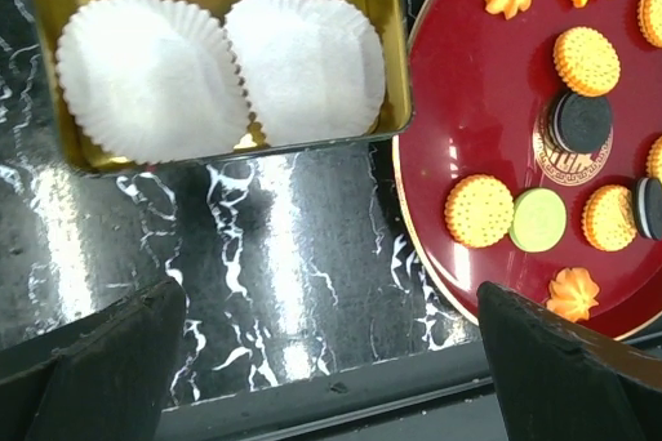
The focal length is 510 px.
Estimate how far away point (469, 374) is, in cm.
38.2
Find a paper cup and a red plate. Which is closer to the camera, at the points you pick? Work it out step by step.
Paper cup: pixel (150, 84), depth ≈ 26.4 cm
Red plate: pixel (485, 79), depth ≈ 33.0 cm
Depths: 26.4 < 33.0
Closer to the camera: paper cup
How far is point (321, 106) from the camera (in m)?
0.294
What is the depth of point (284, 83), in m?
0.285
